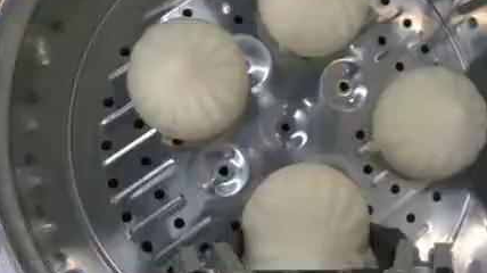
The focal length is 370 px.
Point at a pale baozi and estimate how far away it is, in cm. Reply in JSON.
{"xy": [188, 80], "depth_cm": 20.6}
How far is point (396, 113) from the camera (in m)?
0.232
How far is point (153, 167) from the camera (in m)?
0.241
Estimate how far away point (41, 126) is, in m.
0.206
